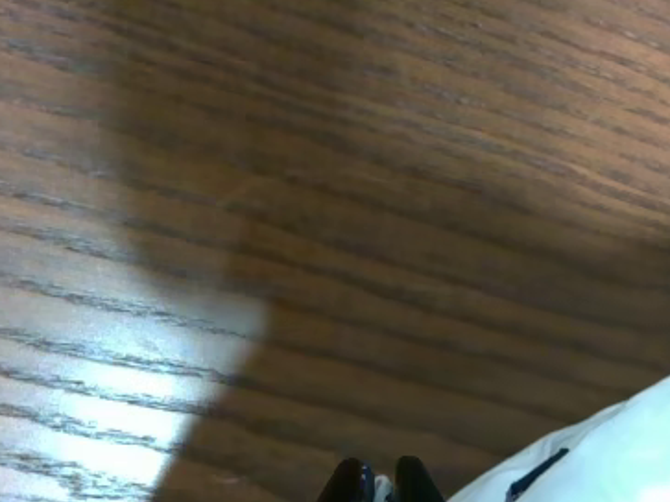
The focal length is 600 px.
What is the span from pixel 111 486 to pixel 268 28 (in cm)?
11.4

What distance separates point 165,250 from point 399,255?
0.055 m

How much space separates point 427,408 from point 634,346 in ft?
0.206

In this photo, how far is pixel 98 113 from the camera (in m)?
0.130

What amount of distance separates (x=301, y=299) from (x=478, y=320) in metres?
0.047

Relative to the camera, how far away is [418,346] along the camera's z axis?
153 mm

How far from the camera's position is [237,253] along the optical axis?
141mm

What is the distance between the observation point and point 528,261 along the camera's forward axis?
154 millimetres

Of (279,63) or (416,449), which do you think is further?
(416,449)

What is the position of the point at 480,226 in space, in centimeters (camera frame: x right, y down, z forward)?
(3.7, -0.6, 14.9)

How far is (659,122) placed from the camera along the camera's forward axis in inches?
5.98

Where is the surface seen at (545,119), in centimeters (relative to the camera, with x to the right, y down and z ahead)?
(5.2, -3.2, 14.6)

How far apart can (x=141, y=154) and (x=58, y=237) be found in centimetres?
2.6

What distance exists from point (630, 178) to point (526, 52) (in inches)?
1.73

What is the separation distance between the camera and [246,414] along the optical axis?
149mm

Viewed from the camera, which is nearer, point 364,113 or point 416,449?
point 364,113

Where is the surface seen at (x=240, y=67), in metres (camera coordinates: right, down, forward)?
(-0.020, -0.039, 0.132)

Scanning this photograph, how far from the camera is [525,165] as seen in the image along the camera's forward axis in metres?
0.148

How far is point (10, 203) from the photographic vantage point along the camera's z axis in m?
0.130

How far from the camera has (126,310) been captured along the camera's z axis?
0.139 meters
